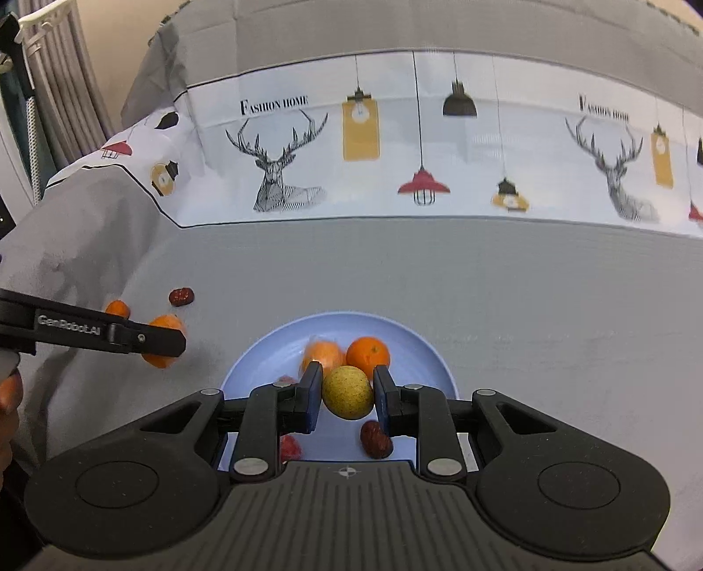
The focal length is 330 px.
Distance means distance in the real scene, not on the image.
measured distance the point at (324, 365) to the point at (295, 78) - 497 millimetres
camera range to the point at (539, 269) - 352 millimetres
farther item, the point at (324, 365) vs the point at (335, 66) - the point at (335, 66)
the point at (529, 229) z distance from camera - 405 millimetres
